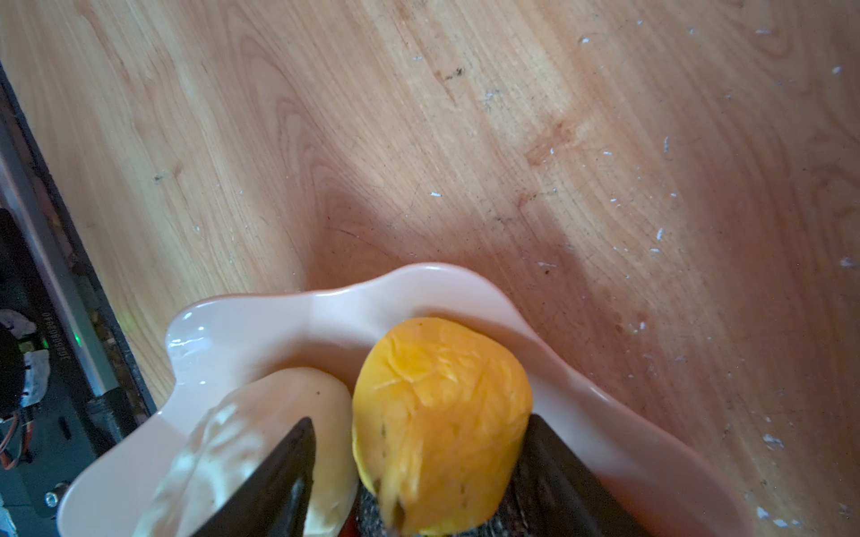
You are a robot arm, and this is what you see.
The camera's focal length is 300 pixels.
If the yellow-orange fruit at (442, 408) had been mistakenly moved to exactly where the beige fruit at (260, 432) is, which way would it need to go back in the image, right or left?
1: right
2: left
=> 1
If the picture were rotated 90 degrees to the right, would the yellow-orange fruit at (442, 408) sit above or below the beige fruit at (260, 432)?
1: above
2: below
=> 2
